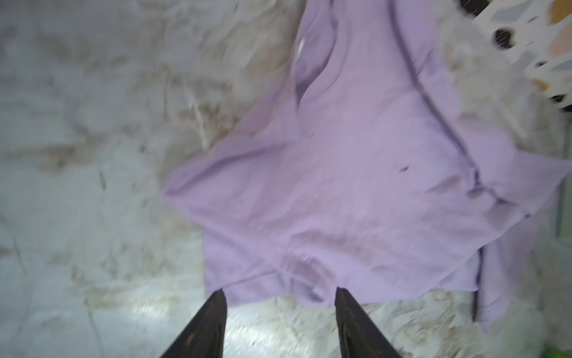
Between the spot at pixel (397, 116) and the spot at pixel (105, 91), the nearer to the camera turns out to be the spot at pixel (105, 91).
Of the pair the spot at pixel (420, 295) and the spot at pixel (52, 166), the one farther out is the spot at pixel (420, 295).
The spot at pixel (419, 157) lies at roughly 30.2 cm from the camera.
The 3D distance between the spot at pixel (105, 91) and the spot at pixel (420, 295) comes to 44.8 cm.
